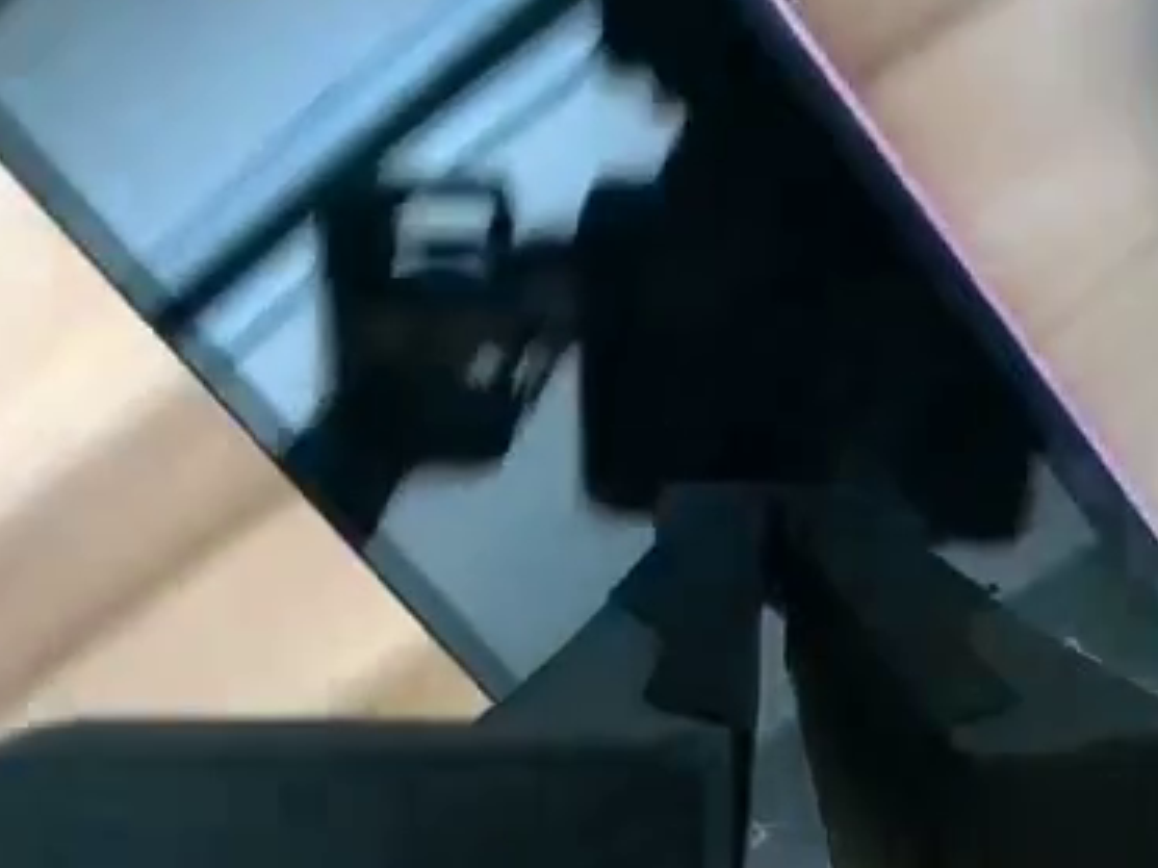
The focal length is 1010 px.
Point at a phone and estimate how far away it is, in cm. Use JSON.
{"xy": [369, 45], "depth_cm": 11.1}
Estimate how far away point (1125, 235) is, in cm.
11.1
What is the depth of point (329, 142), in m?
0.114
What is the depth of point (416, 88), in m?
0.112
